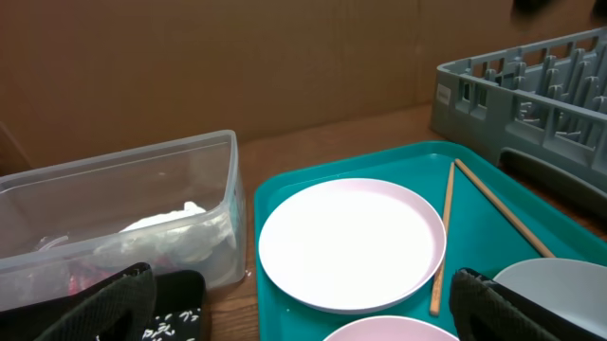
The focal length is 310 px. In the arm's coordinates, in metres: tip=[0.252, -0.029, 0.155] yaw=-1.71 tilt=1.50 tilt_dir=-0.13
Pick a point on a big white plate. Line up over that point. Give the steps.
Big white plate: at (561, 283)
Where the gripper would land: below the picture
Gap right in the picture: about 0.169 m
Gap up in the picture: about 0.085 m
Picture right, in the arm's axes = (cos(yaw), sin(yaw)) = (cos(-1.71), sin(-1.71)) = (-0.139, -0.990)
Picture up, in the arm's axes = (-sin(yaw), cos(yaw)) = (0.990, -0.139)
Move = gap right * picture right + gap up * picture up = 0.169 * (-0.139, -0.990) + 0.085 * (0.990, -0.139) = (0.061, -0.179) m
Target = tip + move = (0.252, -0.029) + (0.061, -0.179) = (0.313, -0.208) m
Distance to move = sqrt(0.061^2 + (-0.179)^2) = 0.189 m
Lined up already (within 0.02 m)? 0.189 >= 0.02, so no
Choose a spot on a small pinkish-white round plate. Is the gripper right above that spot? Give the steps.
Small pinkish-white round plate: at (353, 238)
Where the gripper would land: below the picture
Gap right in the picture: about 0.029 m
Gap up in the picture: about 0.186 m
Picture right, in the arm's axes = (cos(yaw), sin(yaw)) = (cos(-1.71), sin(-1.71)) = (-0.139, -0.990)
Picture up, in the arm's axes = (-sin(yaw), cos(yaw)) = (0.990, -0.139)
Move = gap right * picture right + gap up * picture up = 0.029 * (-0.139, -0.990) + 0.186 * (0.990, -0.139) = (0.180, -0.055) m
Target = tip + move = (0.252, -0.029) + (0.180, -0.055) = (0.432, -0.084) m
Distance to move = sqrt(0.180^2 + (-0.055)^2) = 0.188 m
Lined up (within 0.02 m)? 0.188 >= 0.02, so no
